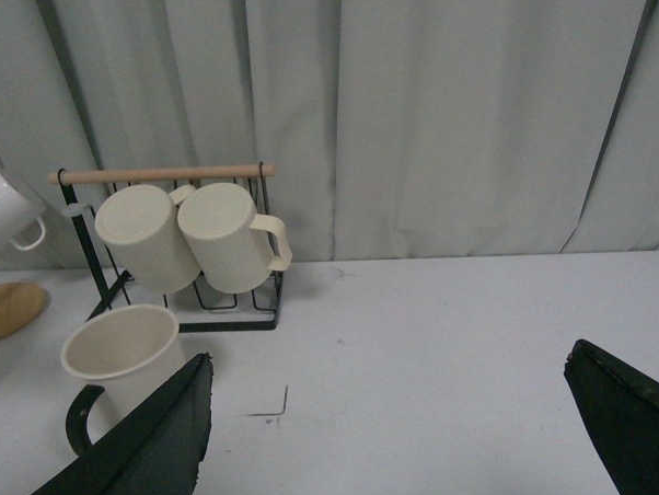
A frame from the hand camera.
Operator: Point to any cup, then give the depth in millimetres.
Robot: [123, 353], 418 mm
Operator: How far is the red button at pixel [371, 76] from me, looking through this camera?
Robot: not in the image
